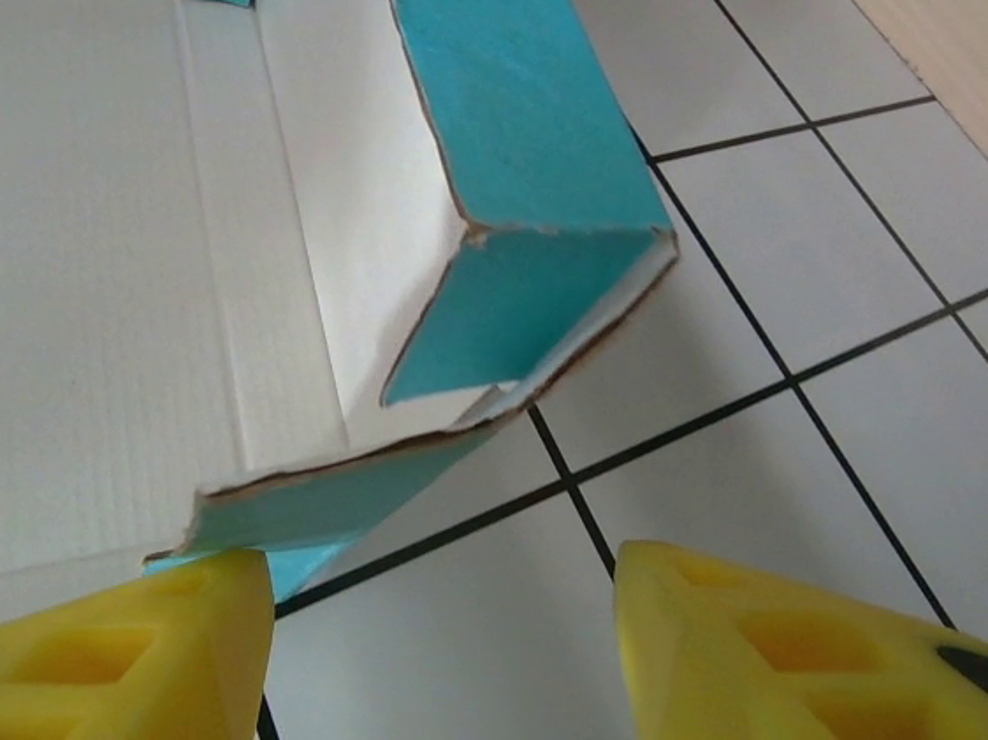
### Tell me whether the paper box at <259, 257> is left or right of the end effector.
Left for the paper box at <259, 257>.

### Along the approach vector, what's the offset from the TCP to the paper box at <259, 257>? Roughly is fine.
129 mm.

